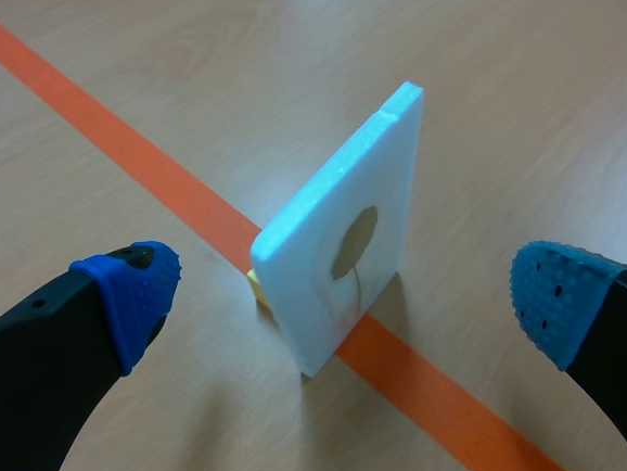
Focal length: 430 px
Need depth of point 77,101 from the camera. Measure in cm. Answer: Around 22.0 cm
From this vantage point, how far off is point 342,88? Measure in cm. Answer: Around 21.6 cm
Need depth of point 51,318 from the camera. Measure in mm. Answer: Around 73 mm
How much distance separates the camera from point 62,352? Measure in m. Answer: Around 0.076 m
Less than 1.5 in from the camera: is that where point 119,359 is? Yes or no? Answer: No
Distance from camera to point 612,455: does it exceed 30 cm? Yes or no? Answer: No
